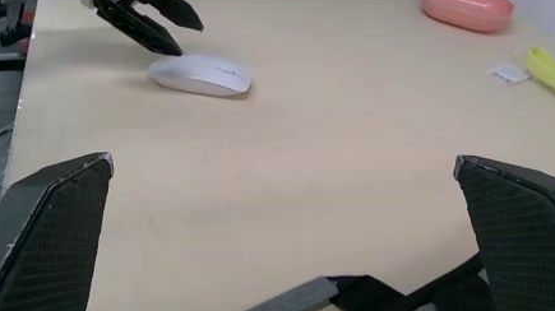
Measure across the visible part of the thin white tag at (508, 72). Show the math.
Actual size ≈ 4.0 cm
Edges: (496, 66), (524, 80)
Size in pixels = √((524 − 496)² + (80 − 66)²) = 31 px
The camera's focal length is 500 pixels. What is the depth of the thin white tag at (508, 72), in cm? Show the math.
Depth = focal length × actual size ÷ size in pixels = 500 × 4.0 ÷ 31 = 64.5 cm
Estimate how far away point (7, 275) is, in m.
0.06
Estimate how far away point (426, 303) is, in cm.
29.4
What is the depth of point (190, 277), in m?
0.33
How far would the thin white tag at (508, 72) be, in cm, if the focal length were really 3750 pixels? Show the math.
Depth = focal length × actual size ÷ size in pixels = 3750 × 4.0 ÷ 31 = 483.9 cm
